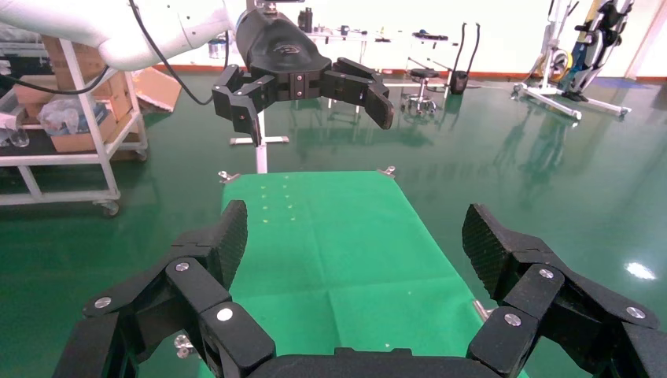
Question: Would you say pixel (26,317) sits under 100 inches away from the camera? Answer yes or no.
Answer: Yes.

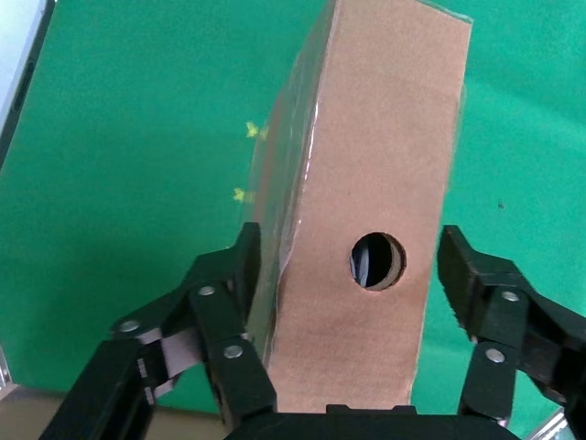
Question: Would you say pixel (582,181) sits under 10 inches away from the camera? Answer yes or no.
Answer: No.

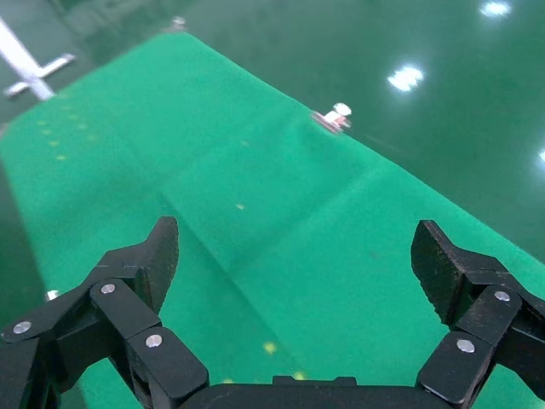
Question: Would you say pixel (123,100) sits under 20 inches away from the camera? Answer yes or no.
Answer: No.

